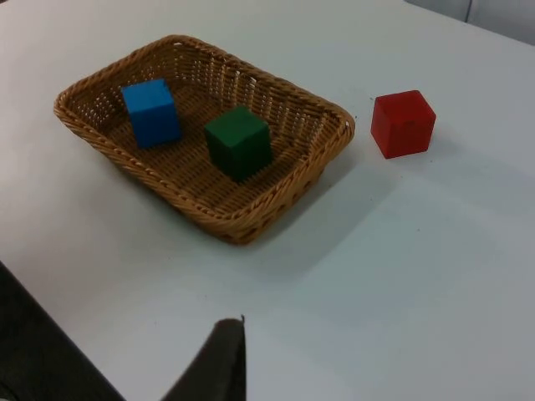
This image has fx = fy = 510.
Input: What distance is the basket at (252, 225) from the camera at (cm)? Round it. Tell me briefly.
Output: In this image, the depth of the basket at (252, 225) is roughly 46 cm.
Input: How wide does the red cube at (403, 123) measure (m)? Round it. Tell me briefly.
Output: The span of the red cube at (403, 123) from edge to edge is 0.07 m.
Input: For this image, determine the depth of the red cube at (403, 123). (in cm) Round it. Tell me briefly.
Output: The red cube at (403, 123) sits 52 cm from the camera.
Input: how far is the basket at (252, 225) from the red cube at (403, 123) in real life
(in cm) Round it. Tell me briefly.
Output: As the crow flies, the red cube at (403, 123) to the basket at (252, 225) is 20 cm.
